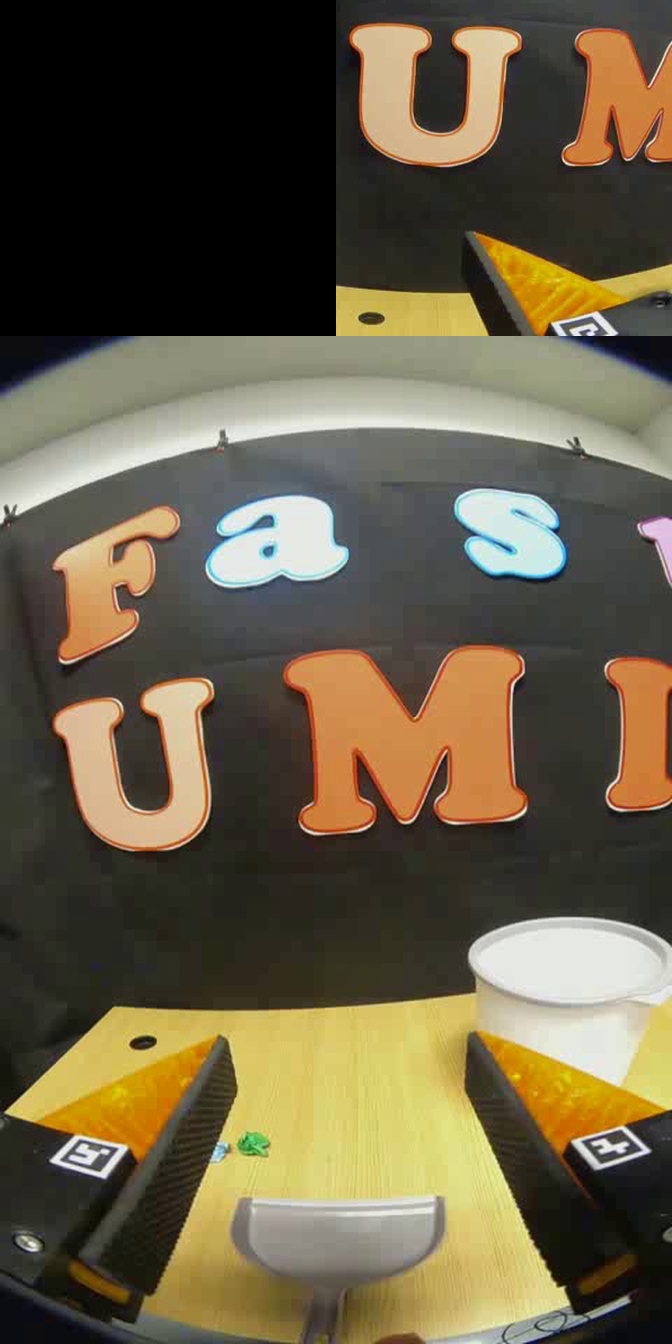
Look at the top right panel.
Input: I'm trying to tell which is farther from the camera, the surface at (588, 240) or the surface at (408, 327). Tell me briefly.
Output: Looks like the surface at (588, 240).
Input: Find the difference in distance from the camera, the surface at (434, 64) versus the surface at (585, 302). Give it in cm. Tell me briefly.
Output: I'd say 55.8 centimeters.
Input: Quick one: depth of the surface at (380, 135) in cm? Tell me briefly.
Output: 68.2 centimeters, roughly.
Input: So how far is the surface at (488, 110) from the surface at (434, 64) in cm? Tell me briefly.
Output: roughly 15.0 centimeters
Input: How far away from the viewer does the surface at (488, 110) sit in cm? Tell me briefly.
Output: Estimated at 71.4 centimeters.
